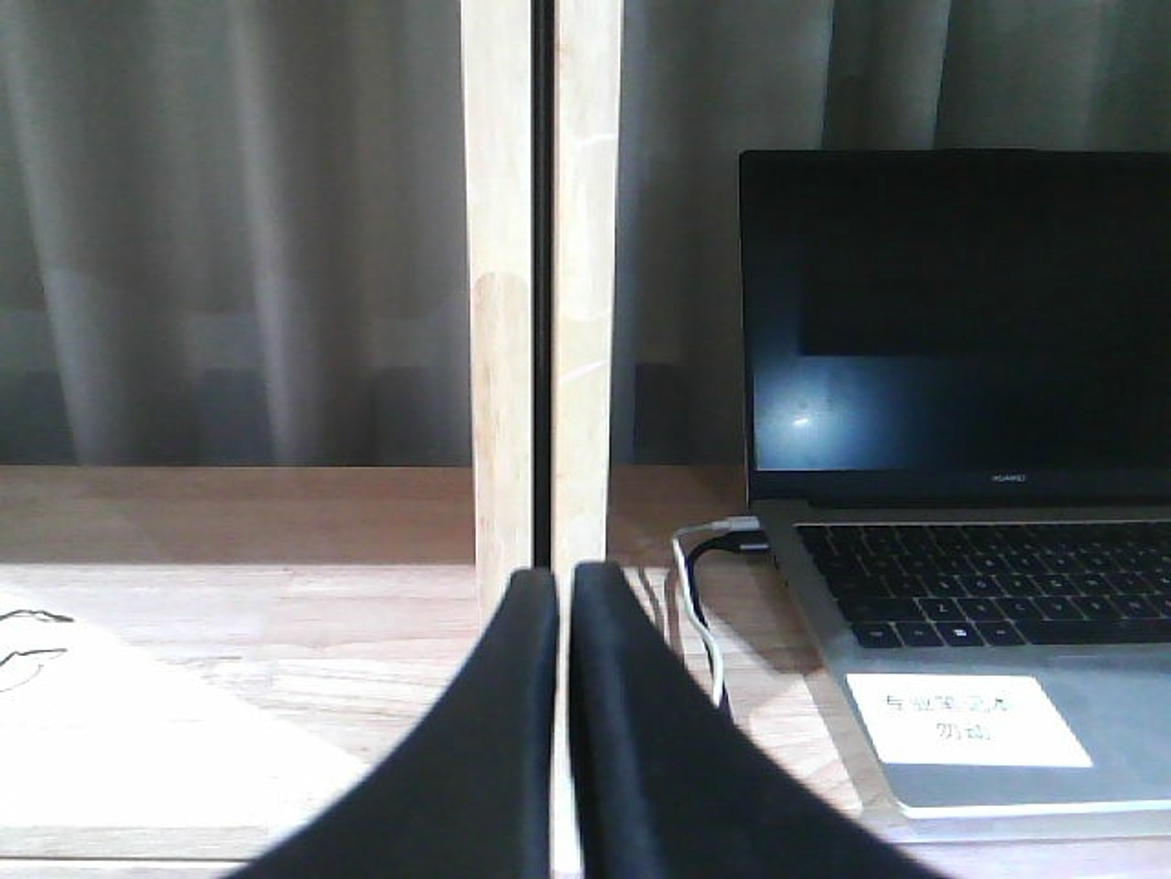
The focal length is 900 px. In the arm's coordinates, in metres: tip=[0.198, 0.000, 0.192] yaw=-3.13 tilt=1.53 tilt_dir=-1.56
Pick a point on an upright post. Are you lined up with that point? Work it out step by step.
Upright post: pixel (540, 275)
Going straight down, the gripper lands at: (564, 624)
Offset right in the image ≈ -0.003 m
Offset up in the image ≈ 0.158 m
Image right, in the arm's axes = (cos(yaw), sin(yaw)) = (cos(-3.13), sin(-3.13)) = (-1.000, -0.012)
Image up, in the arm's axes = (-sin(yaw), cos(yaw)) = (0.012, -1.000)
Move = offset right × image right + offset up × image up = -0.003 × (-1.000, -0.012) + 0.158 × (0.012, -1.000) = (0.005, -0.158) m
Goal = tip + move = (0.198, 0.000) + (0.005, -0.158) = (0.203, -0.158) m
Length of the move = √(0.005² + (-0.158)²) = 0.158 m
Lined up (within 0.02 m)? 0.158 ≥ 0.02, so no
